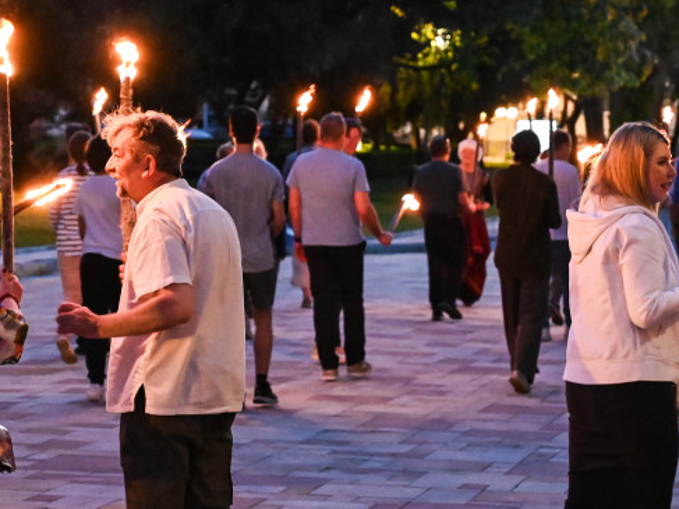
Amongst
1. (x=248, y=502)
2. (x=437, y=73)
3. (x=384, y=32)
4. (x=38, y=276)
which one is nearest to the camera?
(x=248, y=502)

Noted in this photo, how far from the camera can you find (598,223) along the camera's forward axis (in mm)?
5717

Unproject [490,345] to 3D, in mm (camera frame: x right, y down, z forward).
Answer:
(1307, 787, 16044)

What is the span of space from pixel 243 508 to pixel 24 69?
3344cm

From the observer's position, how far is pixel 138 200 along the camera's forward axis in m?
5.73

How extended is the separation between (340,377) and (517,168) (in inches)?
82.7

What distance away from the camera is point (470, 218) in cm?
1844

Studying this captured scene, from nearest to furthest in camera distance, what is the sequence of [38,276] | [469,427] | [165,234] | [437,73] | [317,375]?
[165,234], [469,427], [317,375], [38,276], [437,73]

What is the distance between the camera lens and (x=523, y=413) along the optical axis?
11854 millimetres

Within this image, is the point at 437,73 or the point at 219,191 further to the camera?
the point at 437,73

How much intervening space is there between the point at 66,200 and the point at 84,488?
4.33 m

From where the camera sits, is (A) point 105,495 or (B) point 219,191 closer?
(A) point 105,495

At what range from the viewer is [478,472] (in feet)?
31.7

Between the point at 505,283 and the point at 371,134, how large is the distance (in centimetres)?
5870

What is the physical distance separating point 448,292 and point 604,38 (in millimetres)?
26935

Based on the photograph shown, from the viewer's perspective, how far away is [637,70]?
1995 inches

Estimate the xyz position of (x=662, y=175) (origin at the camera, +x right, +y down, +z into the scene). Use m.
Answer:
(1.00, -0.25, 5.71)

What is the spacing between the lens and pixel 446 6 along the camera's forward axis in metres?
42.5

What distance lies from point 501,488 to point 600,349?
3.57m

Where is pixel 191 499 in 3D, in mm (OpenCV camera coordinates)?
(-454, 753, 5664)

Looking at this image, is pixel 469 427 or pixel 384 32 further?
pixel 384 32

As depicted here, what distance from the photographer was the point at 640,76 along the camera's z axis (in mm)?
52941

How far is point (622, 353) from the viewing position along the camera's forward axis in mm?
5662
